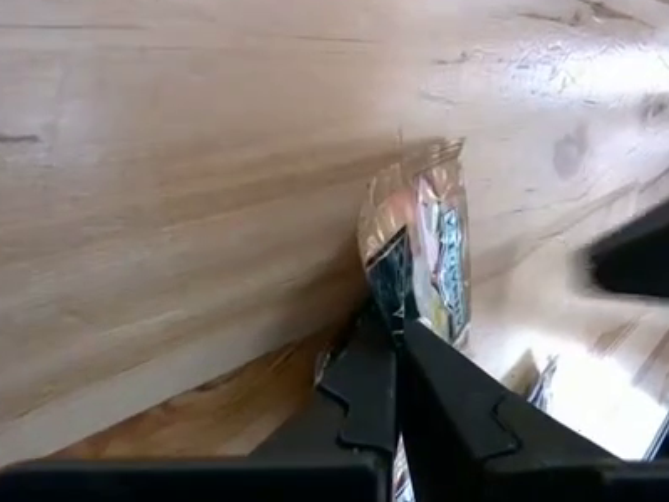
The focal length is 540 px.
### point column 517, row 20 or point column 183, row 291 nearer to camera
point column 183, row 291

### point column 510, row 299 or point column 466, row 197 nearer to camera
point column 466, row 197

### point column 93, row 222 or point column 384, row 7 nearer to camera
point column 93, row 222

